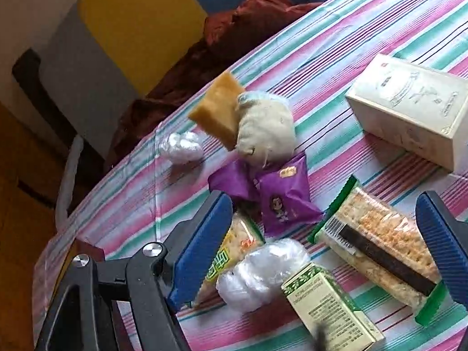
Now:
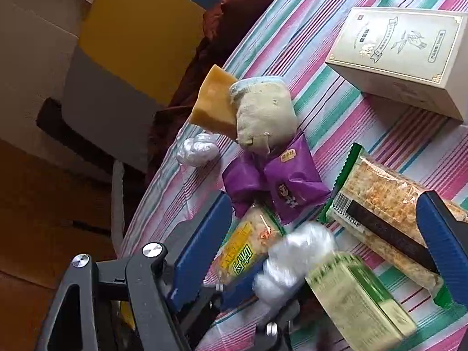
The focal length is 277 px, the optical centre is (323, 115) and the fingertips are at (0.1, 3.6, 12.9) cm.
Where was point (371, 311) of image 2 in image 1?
[348, 318]
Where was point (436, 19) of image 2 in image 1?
[451, 81]
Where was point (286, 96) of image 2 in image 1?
[291, 117]
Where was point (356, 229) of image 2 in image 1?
[347, 250]
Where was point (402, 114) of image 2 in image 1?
[398, 157]
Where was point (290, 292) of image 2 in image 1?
[262, 300]
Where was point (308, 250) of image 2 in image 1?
[286, 263]
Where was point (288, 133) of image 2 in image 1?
[287, 152]
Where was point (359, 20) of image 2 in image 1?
[383, 67]
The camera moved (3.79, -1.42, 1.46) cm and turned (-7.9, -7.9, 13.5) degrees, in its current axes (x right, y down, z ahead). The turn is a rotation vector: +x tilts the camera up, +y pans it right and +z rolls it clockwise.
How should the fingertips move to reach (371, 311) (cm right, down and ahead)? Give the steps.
In image 1: (348, 318)
Lens distortion: too large to triangulate
Depth ≈ 12.5 cm
Right of the camera ≈ 2.7 cm
Down from the camera ≈ 10.9 cm
From the fingertips = (right, down, depth) - fingertips = (2.7, 10.9, 12.5) - (0.1, 3.6, 12.9) = (2.6, 7.3, -0.4) cm
Between the fingers? no
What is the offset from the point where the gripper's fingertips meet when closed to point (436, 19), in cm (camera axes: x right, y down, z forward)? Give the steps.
In image 1: (451, 81)
Lens distortion: significant, but it mostly cancels in the depth
Without the rotation = (451, 81) rotated by (7.9, 7.9, -13.5) degrees = (488, 0)
Shift in x = 488 - 436 = 52 px
Pixels from centre = 488 - 323 = 165 px
Depth = (focal length × move right - pixels from centre × move ahead) / shift = (277 × 3.79 - 165 × 1.46) / 52 = (1049.83 - 240.9) / 52 = 808.93 / 52 = 15.6 cm
Right of the camera ≈ 7.1 cm
Down from the camera ≈ -6.0 cm
From the fingertips = (right, down, depth) - fingertips = (7.1, -6.0, 15.6) - (0.1, 3.6, 12.9) = (7.0, -9.6, 2.7) cm
Between the fingers? no
